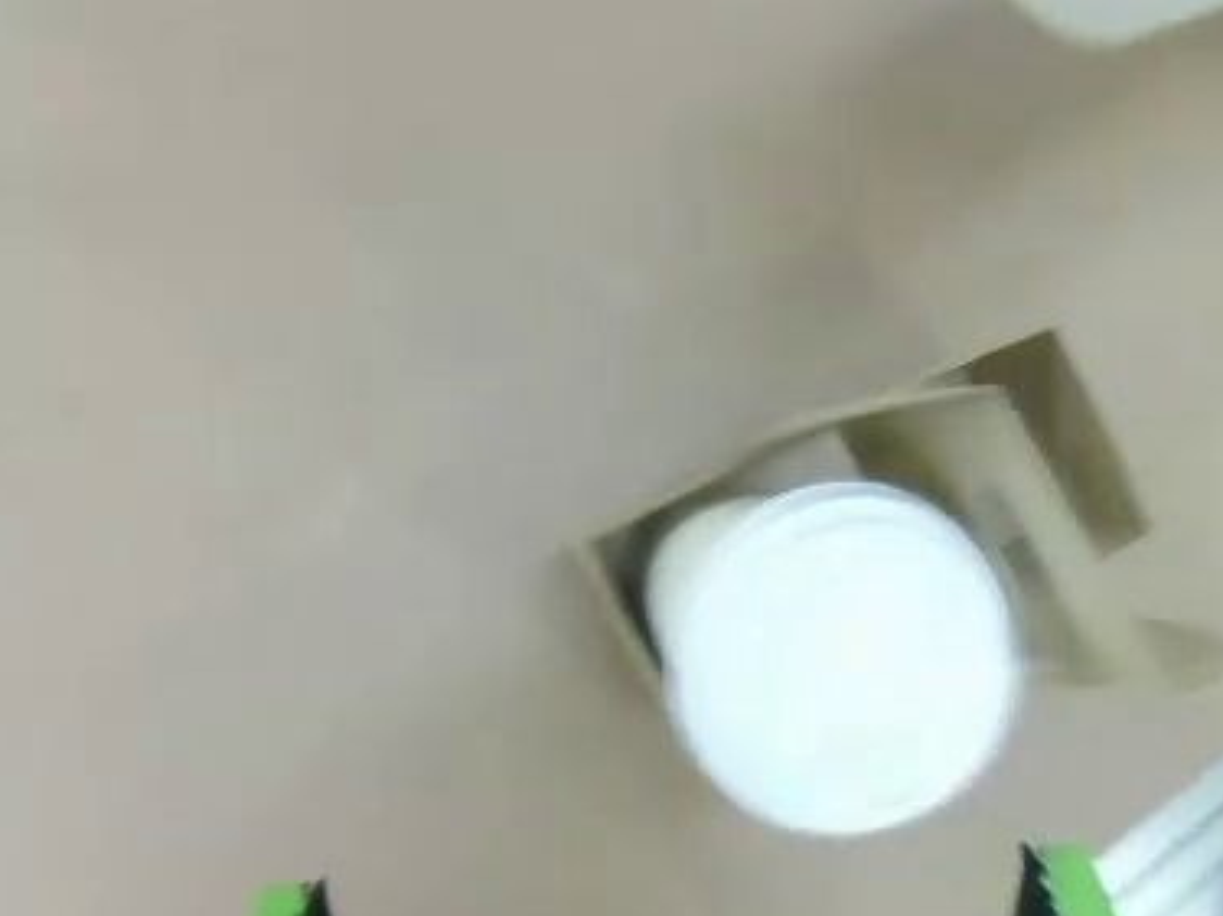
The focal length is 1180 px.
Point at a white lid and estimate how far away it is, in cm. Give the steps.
Location: (843, 656)
Edges: (683, 738), (995, 583)
Size in pixels = √((995 − 683)² + (738 − 583)²) = 348 px
True size ≈ 8.8 cm
Distance = focal length × true size ÷ size in pixels = 1180 × 8.8 ÷ 348 = 29.8 cm
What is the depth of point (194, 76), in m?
0.429
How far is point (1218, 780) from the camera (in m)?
0.660
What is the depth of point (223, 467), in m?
0.437
